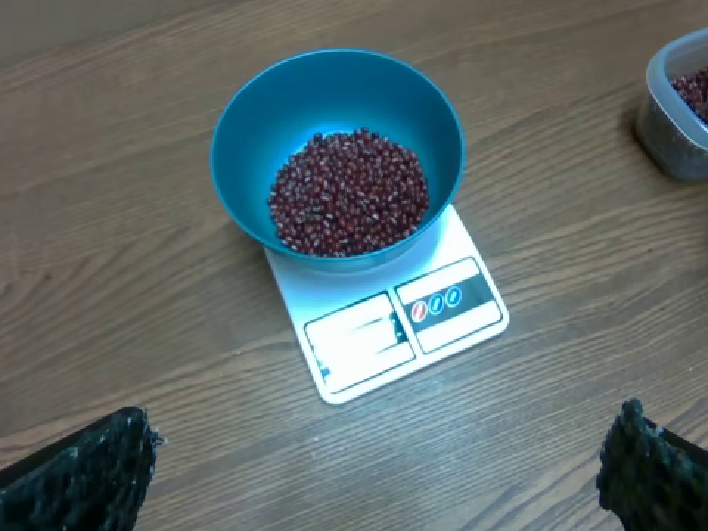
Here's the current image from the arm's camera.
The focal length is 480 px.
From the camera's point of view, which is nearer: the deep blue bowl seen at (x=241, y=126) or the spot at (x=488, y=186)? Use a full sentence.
Of the deep blue bowl seen at (x=241, y=126) and the spot at (x=488, y=186), the lower depth value goes to the deep blue bowl seen at (x=241, y=126).
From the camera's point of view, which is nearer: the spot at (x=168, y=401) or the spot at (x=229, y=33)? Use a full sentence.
Of the spot at (x=168, y=401) and the spot at (x=229, y=33), the lower depth value goes to the spot at (x=168, y=401).
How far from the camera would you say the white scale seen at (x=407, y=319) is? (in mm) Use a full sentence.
The z-distance from the camera to the white scale seen at (x=407, y=319) is 355 mm.
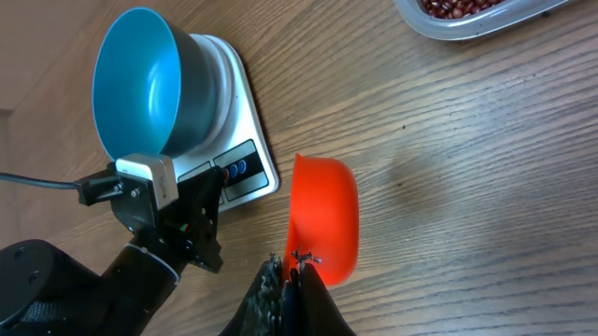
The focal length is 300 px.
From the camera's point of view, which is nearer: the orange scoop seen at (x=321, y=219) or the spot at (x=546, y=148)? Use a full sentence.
Of the orange scoop seen at (x=321, y=219) and the spot at (x=546, y=148), the lower depth value goes to the orange scoop seen at (x=321, y=219).
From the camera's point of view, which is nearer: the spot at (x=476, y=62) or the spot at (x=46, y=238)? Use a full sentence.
Of the spot at (x=476, y=62) and the spot at (x=46, y=238), the lower depth value goes to the spot at (x=476, y=62).
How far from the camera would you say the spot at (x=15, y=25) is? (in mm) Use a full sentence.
The z-distance from the camera to the spot at (x=15, y=25) is 557 mm.
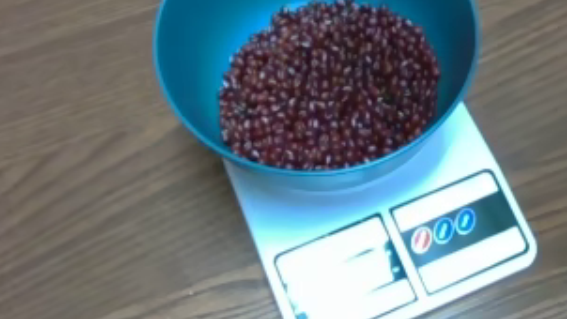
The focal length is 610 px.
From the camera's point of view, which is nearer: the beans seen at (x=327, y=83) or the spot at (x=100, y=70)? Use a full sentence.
Of the beans seen at (x=327, y=83) and the spot at (x=100, y=70), the lower depth value goes to the beans seen at (x=327, y=83).
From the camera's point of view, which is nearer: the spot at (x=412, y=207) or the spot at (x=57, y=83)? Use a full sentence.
Of the spot at (x=412, y=207) and the spot at (x=57, y=83), the lower depth value goes to the spot at (x=412, y=207).
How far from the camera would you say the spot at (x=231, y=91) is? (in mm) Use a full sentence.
The z-distance from the camera to the spot at (x=231, y=91) is 369 mm.
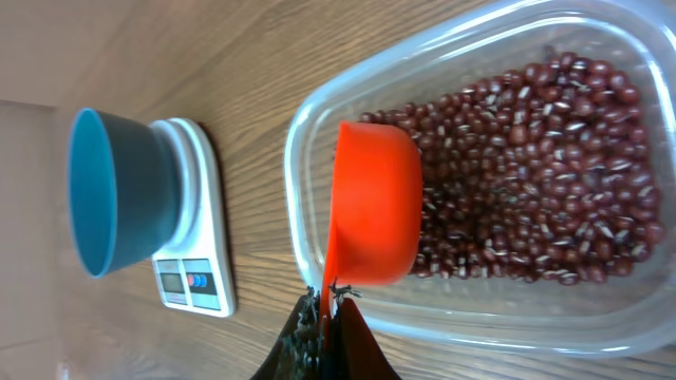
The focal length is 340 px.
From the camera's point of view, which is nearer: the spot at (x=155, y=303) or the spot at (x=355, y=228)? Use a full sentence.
Of the spot at (x=155, y=303) and the spot at (x=355, y=228), the lower depth value goes to the spot at (x=355, y=228).
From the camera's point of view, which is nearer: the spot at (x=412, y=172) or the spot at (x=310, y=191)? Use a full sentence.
Of the spot at (x=412, y=172) and the spot at (x=310, y=191), the lower depth value goes to the spot at (x=412, y=172).
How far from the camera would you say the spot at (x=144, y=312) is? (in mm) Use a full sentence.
The z-distance from the camera to the spot at (x=144, y=312) is 525 mm.
